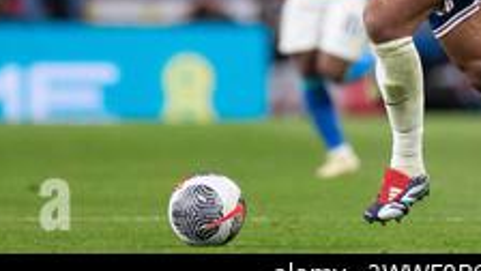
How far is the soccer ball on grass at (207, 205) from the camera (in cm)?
914.8
